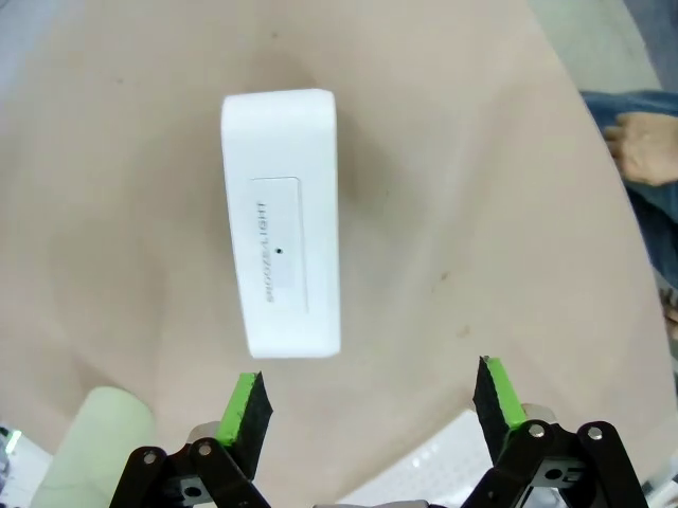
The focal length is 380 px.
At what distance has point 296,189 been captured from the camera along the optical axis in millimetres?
157

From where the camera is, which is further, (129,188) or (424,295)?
(424,295)

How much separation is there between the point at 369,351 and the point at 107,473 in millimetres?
218

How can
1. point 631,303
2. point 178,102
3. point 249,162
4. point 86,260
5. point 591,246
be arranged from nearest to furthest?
point 249,162, point 178,102, point 86,260, point 591,246, point 631,303

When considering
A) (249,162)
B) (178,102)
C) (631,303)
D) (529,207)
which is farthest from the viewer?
(631,303)

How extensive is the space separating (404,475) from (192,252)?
27.9 centimetres

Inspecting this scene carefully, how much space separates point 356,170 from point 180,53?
128 mm

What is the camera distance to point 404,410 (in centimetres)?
32.3

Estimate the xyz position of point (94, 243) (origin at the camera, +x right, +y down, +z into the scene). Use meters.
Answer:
(-0.168, -0.020, 0.218)

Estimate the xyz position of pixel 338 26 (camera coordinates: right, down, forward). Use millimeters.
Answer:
(-5, -141, 189)

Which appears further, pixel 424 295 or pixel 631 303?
pixel 631 303

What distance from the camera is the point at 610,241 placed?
11.18 inches

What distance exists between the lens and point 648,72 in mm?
972

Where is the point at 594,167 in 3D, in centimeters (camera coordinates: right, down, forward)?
(19.6, -8.3, 25.2)

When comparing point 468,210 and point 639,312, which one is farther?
point 639,312

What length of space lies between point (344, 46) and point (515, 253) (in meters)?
0.190

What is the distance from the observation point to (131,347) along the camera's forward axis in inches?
10.06

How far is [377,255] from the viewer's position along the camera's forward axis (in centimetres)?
25.5

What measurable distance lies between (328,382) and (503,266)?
0.164 metres

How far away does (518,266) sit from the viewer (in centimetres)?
27.7

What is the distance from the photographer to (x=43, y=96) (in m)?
0.170

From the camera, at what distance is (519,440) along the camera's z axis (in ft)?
0.292

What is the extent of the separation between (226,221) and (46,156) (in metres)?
0.135
